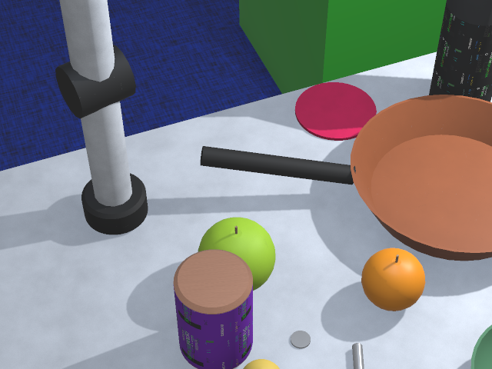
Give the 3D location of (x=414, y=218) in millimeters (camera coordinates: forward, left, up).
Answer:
(1074, -189, -38)

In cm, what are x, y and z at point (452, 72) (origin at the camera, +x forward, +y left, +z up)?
(113.4, -24.4, 13.2)

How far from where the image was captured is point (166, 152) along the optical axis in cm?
115.0

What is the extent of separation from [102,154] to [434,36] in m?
1.44

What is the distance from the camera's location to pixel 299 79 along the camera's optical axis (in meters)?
2.38

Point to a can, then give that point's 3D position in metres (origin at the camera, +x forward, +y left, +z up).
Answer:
[214, 309], at (0.867, 0.028, -0.113)

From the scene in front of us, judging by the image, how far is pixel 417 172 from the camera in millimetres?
1121

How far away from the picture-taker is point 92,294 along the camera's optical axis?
1011mm

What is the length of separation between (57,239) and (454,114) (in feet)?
1.61

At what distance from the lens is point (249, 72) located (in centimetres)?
260.1

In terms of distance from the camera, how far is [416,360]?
0.96m

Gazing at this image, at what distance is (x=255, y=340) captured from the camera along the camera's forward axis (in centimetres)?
97.3

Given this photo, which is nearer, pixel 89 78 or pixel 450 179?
pixel 89 78

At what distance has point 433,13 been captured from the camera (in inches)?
86.80

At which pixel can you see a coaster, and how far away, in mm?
(334, 111), 1191 mm

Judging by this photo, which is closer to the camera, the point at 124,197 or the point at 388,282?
the point at 388,282

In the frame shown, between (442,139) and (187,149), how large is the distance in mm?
308

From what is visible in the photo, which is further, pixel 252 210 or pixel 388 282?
pixel 252 210

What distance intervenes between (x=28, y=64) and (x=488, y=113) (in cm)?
174.3
